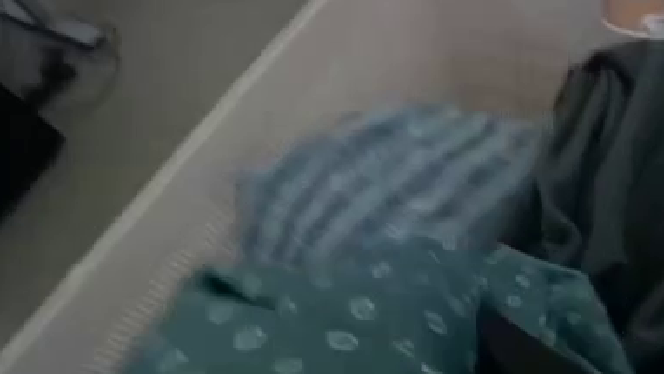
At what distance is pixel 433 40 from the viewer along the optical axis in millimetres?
338

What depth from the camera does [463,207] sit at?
22.7cm

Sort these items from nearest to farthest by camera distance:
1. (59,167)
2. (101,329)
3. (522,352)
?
(522,352) → (101,329) → (59,167)

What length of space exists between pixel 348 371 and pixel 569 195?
144 mm

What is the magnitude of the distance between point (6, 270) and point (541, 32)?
1.78 m

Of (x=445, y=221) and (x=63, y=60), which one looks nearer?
(x=445, y=221)

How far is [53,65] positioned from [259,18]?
81.9 centimetres

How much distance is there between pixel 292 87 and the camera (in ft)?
0.91

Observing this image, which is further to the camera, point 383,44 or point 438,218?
point 383,44

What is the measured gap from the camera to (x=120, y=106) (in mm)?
1987

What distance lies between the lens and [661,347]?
0.15m

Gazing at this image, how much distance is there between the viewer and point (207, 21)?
2.11m

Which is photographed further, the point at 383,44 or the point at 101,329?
the point at 383,44

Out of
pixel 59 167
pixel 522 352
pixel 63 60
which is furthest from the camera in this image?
pixel 63 60

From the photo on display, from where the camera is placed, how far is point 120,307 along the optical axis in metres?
0.24

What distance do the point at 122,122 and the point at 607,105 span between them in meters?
1.90

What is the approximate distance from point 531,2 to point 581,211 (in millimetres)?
149

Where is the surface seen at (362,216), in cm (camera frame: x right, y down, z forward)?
(1.3, 1.2, 23.2)

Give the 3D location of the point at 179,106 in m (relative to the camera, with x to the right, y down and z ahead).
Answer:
(-0.472, -0.248, 1.885)

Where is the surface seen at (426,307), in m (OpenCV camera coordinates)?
(0.016, 0.021, 0.094)

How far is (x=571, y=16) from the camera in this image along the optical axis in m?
0.28

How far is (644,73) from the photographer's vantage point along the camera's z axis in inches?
8.07

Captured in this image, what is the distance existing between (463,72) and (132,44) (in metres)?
2.03
